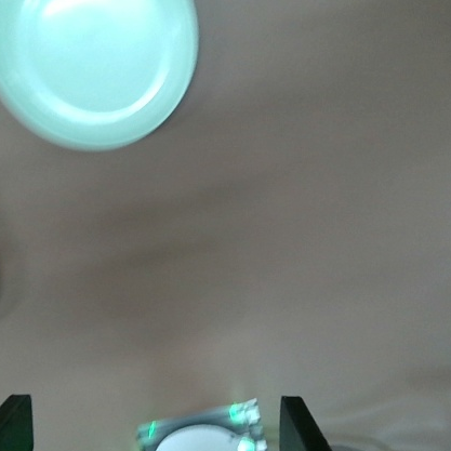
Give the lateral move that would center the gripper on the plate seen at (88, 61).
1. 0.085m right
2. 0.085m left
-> 2
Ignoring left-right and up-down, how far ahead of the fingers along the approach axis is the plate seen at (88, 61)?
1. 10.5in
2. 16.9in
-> 1
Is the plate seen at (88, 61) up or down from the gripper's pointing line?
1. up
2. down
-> 1
